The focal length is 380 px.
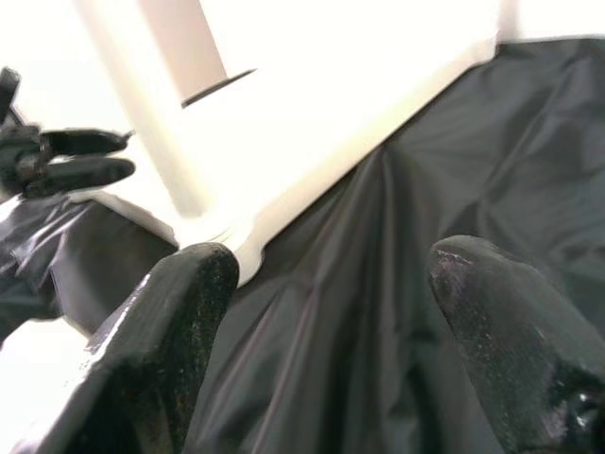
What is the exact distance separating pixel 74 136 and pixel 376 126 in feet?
0.92

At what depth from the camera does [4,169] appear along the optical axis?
0.978ft

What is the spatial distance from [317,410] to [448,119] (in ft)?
0.98

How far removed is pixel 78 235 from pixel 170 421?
458 millimetres

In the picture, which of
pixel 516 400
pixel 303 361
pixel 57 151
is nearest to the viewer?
pixel 516 400

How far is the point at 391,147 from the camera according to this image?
0.36 meters

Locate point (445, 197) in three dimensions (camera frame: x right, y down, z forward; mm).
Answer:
(106, -19, 284)

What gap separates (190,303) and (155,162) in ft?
0.64

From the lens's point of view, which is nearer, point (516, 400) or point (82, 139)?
point (516, 400)

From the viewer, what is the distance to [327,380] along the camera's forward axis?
21.2 cm

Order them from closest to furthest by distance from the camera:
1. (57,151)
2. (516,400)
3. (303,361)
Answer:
1. (516,400)
2. (303,361)
3. (57,151)

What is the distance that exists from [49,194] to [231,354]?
210 millimetres

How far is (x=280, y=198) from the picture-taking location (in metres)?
0.29

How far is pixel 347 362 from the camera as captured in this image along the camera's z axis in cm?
21.7

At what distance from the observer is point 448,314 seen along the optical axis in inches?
3.66

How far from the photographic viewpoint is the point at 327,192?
33.9 cm

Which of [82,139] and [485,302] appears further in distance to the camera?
[82,139]

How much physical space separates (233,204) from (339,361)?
0.445 ft

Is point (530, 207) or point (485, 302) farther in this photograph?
point (530, 207)

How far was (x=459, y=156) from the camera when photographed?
0.32m

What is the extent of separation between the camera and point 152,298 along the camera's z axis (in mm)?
68

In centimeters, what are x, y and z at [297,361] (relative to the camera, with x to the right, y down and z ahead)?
(-0.3, 8.0, 21.9)

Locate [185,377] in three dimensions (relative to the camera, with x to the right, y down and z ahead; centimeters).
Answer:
(-2.2, 2.9, 7.1)
